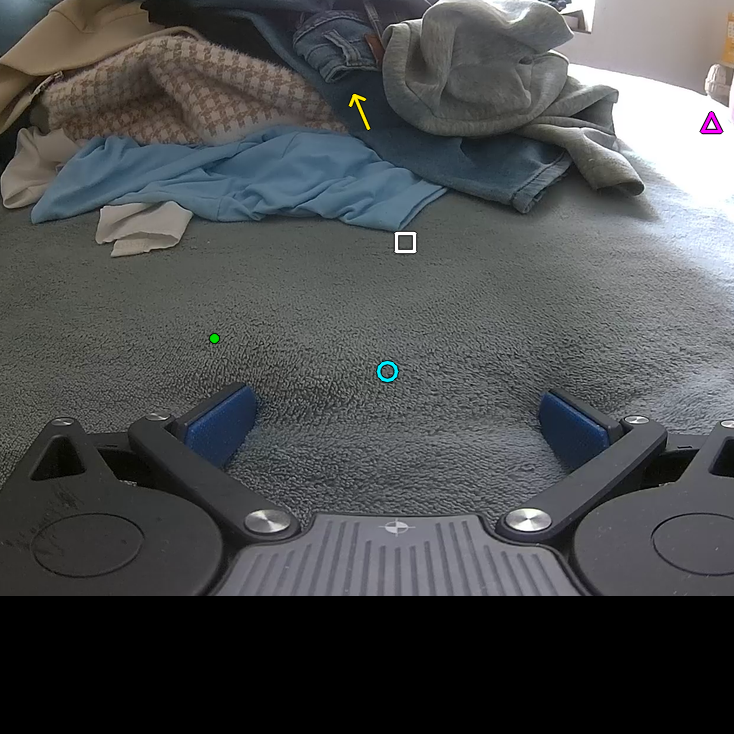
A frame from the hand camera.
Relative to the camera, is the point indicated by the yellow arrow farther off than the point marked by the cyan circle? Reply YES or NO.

YES.

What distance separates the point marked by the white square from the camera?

0.231 m.

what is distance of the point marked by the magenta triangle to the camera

0.596 m.

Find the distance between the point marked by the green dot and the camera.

0.171 m.

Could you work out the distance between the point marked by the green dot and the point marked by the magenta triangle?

0.898 m.

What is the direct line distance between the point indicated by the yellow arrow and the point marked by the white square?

0.169 m.

